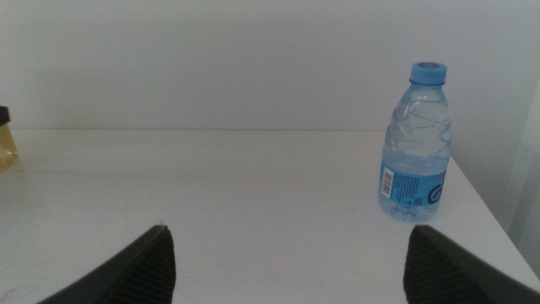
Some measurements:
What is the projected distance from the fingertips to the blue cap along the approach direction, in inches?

10.0 inches

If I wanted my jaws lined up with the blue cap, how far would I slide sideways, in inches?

5.4 inches to the right

